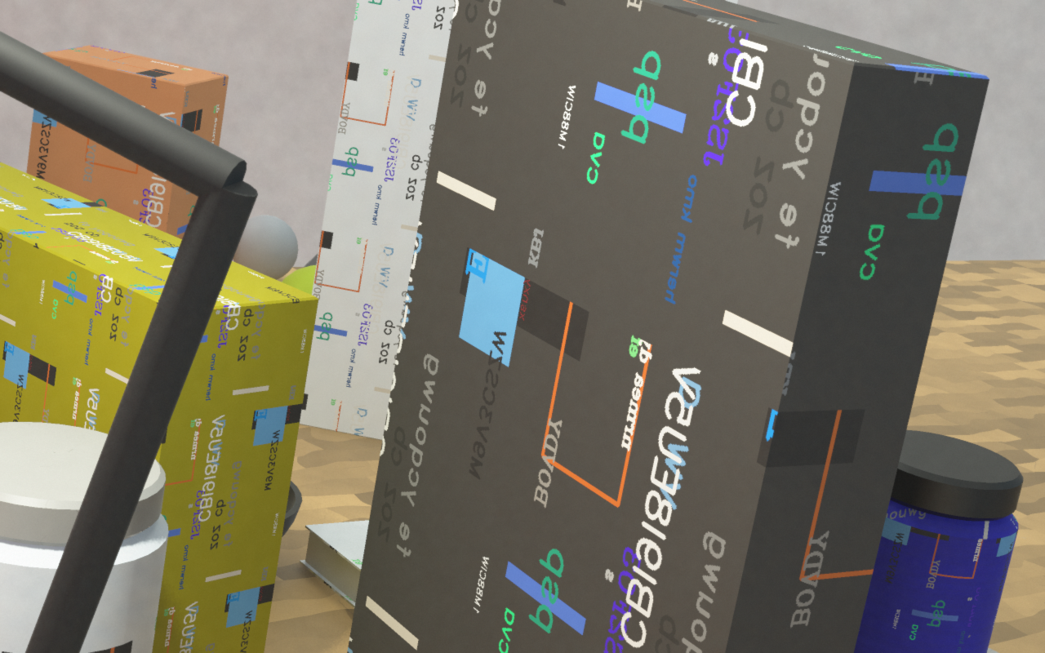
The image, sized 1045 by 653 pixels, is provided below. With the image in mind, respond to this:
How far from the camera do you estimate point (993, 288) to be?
182.1 centimetres

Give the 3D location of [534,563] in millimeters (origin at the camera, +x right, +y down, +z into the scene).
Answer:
(4, 80, 668)

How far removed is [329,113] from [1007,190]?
1294 mm

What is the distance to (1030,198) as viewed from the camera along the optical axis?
146.92 inches

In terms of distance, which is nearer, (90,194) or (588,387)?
(588,387)

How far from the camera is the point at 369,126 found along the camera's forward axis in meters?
1.060

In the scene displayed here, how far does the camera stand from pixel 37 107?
0.442m

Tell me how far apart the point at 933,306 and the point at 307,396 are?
0.565m

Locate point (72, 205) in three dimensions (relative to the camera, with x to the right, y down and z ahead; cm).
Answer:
(-18.2, -4.9, 80.4)

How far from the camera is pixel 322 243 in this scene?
107.8cm

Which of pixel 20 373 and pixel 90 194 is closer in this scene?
pixel 20 373

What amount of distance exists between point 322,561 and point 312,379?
21.0 cm

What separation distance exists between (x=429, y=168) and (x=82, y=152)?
482 mm

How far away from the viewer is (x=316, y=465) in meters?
1.045

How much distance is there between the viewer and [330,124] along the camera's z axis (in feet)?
12.619

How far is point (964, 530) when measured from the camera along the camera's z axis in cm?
71.6

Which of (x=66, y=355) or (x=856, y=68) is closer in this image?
(x=856, y=68)

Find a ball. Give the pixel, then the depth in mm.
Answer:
(267, 246), 1361 mm
